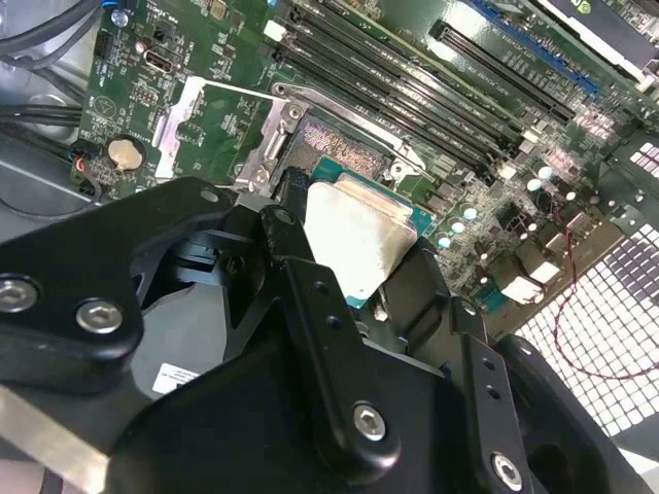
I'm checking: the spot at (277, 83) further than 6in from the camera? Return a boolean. True
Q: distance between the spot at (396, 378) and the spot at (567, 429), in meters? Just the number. 0.044
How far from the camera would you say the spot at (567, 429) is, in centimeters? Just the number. 9.2
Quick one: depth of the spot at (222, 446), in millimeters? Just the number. 56
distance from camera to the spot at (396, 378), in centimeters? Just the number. 8.4
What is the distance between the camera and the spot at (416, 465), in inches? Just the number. 2.6
